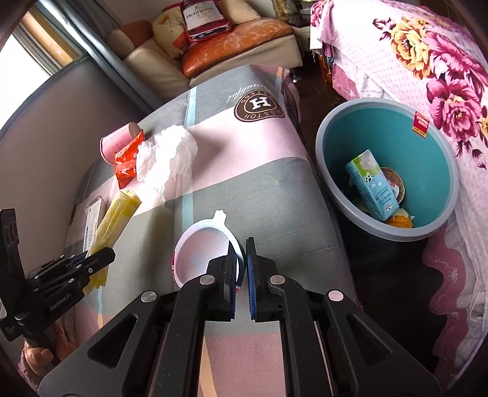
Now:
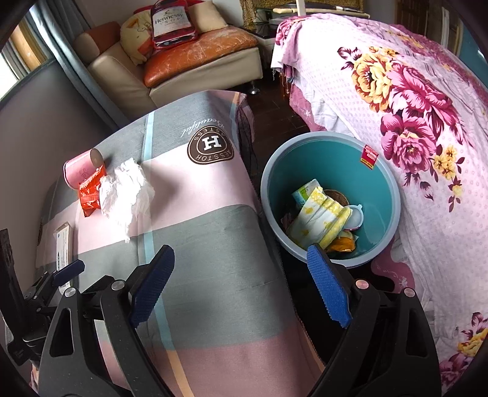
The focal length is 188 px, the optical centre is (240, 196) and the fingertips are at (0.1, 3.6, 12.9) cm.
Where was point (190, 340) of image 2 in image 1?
[225, 324]
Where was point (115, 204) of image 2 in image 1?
[152, 169]
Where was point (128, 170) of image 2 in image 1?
[169, 131]
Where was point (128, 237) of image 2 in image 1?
[165, 201]
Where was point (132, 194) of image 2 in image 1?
[172, 148]
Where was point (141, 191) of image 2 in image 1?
[182, 143]
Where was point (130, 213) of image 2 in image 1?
[168, 168]
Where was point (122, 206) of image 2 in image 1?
[160, 168]
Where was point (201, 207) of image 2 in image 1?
[250, 162]
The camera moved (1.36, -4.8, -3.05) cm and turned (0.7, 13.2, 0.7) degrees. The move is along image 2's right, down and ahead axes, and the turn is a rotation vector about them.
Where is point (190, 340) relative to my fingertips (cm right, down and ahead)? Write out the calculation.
Match in image 1: (225, 324)
Lens distortion: too large to triangulate
Depth by eye ≈ 15.9 cm
Right of the camera ≈ -5.6 cm
Down from the camera ≈ 15.9 cm
From the fingertips = (right, down, depth) - fingertips = (-5.6, 15.9, 15.9) - (0.1, 3.6, 12.9) = (-5.7, 12.3, 3.0) cm
If I closed now, would that point be between the fingertips? no
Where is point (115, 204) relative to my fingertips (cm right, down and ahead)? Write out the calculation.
Match in image 1: (152, 169)
Lens distortion: too large to triangulate
Depth by eye ≈ 25.1 cm
Right of the camera ≈ -20.1 cm
Down from the camera ≈ 1.2 cm
From the fingertips = (right, down, depth) - fingertips = (-20.1, 1.2, 25.1) - (0.1, 3.6, 12.9) = (-20.2, -2.4, 12.2) cm
If I closed now, would that point be between the fingertips? no
